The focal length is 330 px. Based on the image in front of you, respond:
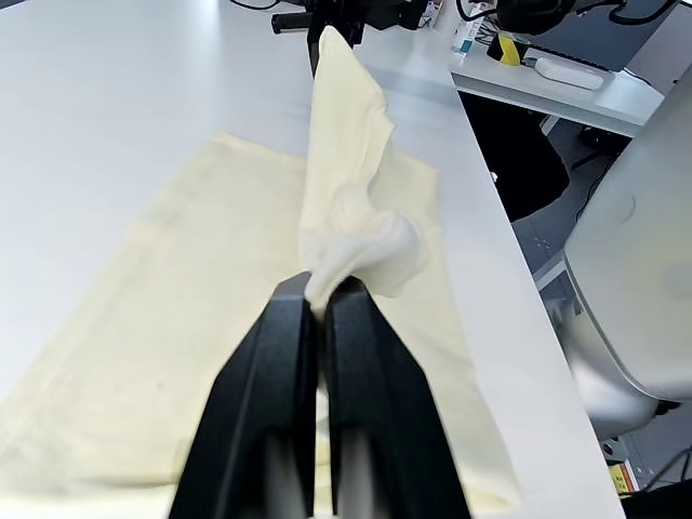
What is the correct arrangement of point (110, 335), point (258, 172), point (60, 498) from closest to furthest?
1. point (60, 498)
2. point (110, 335)
3. point (258, 172)

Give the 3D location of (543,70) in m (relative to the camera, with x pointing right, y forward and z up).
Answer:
(0.527, 0.867, 0.539)

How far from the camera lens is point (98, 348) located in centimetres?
18.8

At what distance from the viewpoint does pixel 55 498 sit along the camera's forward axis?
0.140 m

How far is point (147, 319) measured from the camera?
0.673 feet

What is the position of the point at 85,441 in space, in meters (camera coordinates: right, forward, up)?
(-0.125, 0.157, -0.081)

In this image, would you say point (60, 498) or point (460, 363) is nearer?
point (60, 498)

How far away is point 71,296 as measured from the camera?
0.205 meters

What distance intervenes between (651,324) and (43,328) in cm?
37.9

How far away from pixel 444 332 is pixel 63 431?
0.232m

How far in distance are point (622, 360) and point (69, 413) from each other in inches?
13.46

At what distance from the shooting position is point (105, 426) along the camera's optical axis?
0.533 ft

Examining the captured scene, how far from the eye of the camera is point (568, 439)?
0.209 meters

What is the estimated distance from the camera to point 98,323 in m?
0.197

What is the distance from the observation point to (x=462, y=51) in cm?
84.4

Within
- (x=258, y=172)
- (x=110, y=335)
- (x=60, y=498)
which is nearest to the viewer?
(x=60, y=498)

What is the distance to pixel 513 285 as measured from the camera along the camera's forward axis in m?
0.298

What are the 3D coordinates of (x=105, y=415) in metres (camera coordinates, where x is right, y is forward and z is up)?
(-0.121, 0.166, -0.072)

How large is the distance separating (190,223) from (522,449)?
0.284m

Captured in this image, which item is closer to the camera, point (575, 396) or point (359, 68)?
point (359, 68)

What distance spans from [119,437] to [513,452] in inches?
8.48

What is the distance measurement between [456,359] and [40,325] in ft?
0.857

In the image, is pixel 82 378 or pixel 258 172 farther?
pixel 258 172
